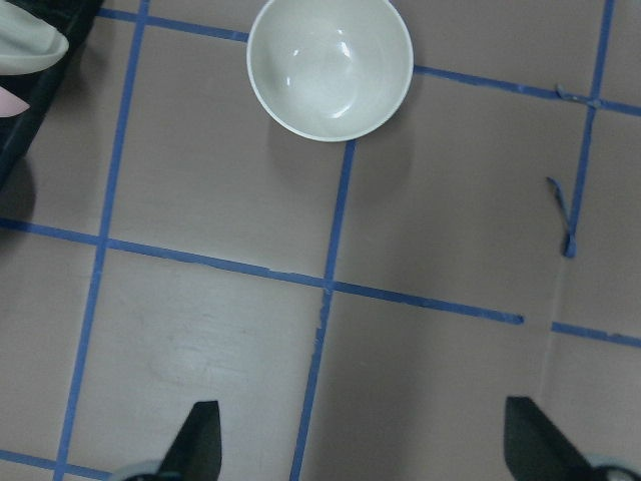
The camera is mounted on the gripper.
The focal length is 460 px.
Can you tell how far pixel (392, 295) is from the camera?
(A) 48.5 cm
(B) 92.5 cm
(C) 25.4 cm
A
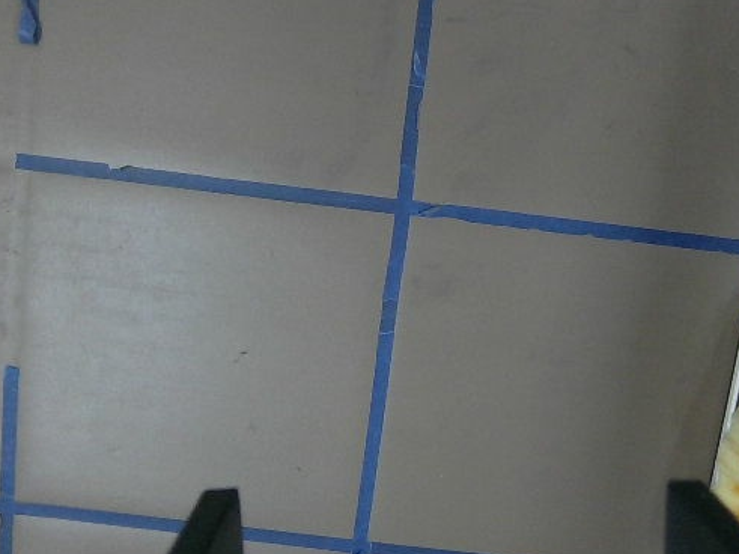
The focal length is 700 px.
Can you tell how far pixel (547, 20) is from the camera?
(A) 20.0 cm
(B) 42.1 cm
B
